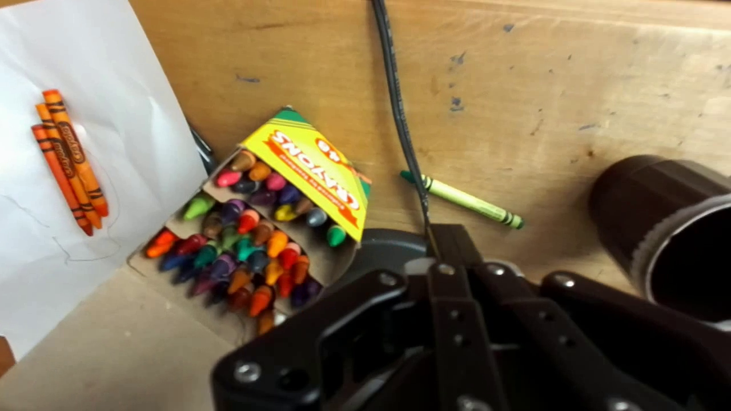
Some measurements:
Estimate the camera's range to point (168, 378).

The depth is 6.3 inches.

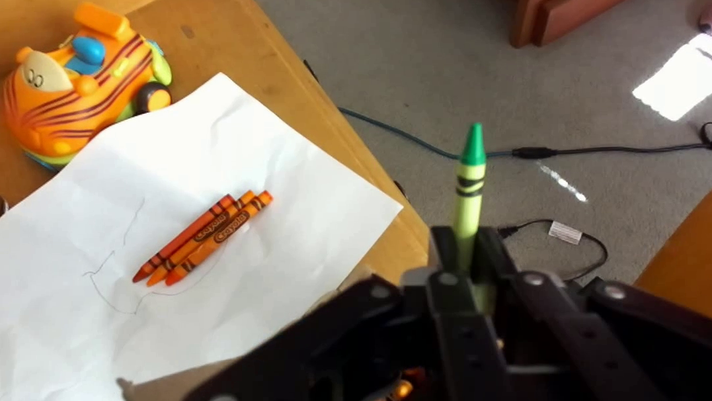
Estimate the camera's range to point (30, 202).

The depth is 13.8 inches.

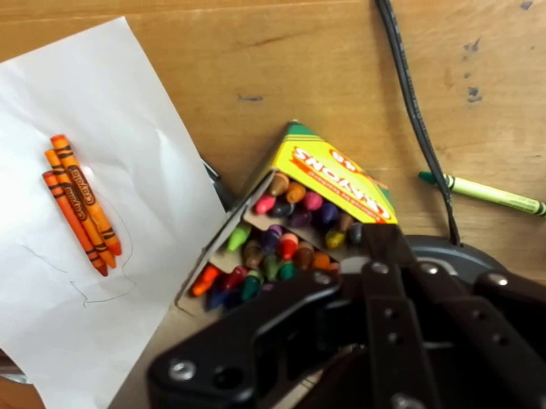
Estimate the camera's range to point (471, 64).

The depth is 8.9 inches.

